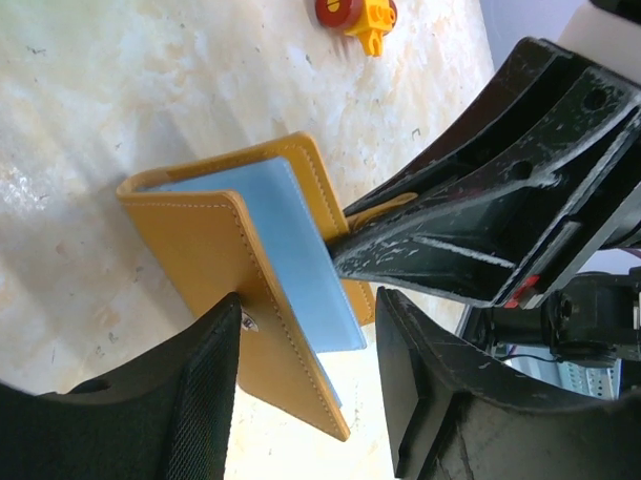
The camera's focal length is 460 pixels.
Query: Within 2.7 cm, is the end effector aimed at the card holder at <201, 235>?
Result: No.
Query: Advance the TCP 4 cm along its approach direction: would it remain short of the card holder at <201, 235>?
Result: No.
